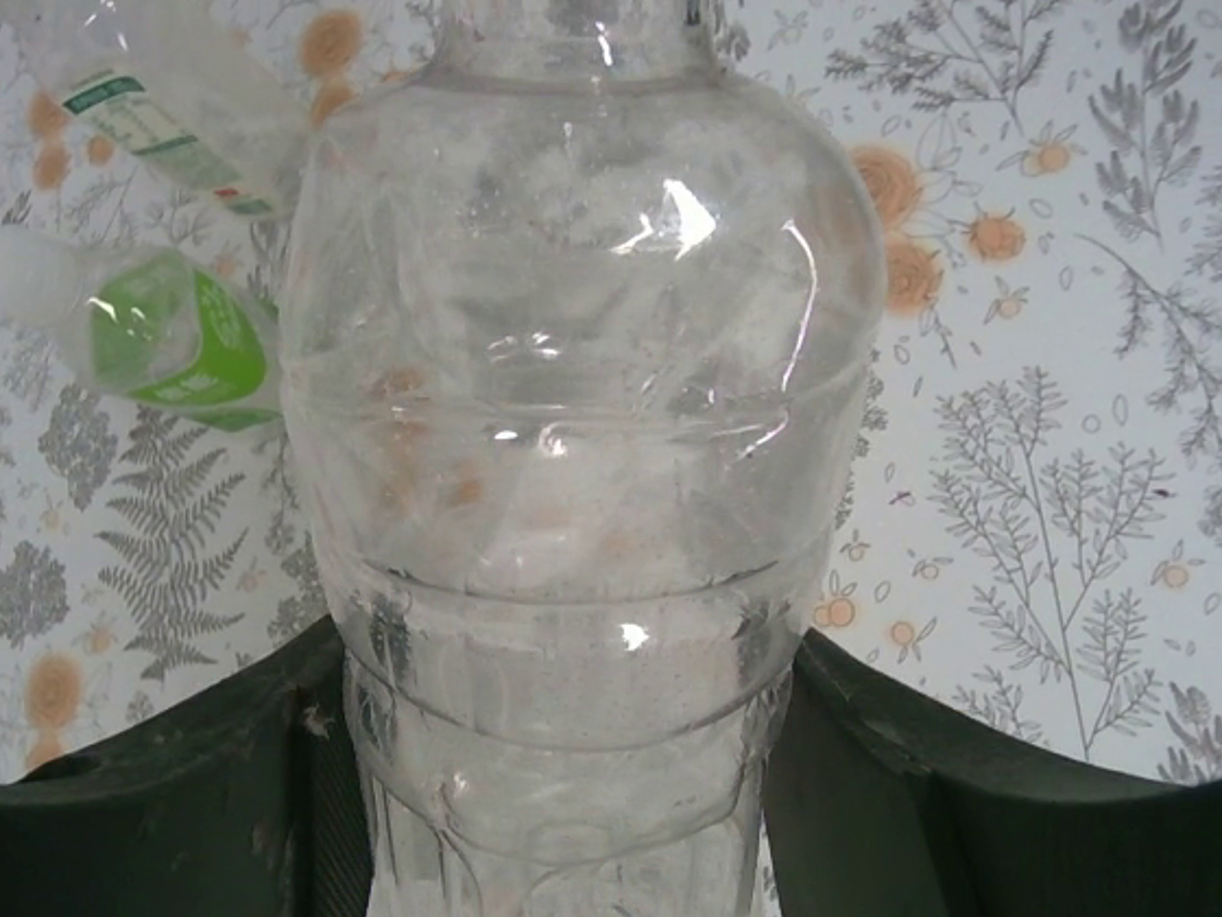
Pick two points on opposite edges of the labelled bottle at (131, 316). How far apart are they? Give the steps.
True size ~ 6.0 cm
Edges: (108, 391), (153, 247)
Size in the image = sqrt((153 - 108)**2 + (391 - 247)**2) = 151 px
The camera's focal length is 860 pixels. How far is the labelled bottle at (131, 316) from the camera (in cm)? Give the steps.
Distance from the camera = focal length * true size / size in the image = 860 * 6.0 / 151 = 34.2 cm
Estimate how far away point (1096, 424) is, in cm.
32.4
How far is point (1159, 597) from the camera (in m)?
0.310
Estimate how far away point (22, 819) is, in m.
0.051
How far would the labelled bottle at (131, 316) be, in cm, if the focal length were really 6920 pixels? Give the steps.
Distance from the camera = focal length * true size / size in the image = 6920 * 6.0 / 151 = 275.0 cm
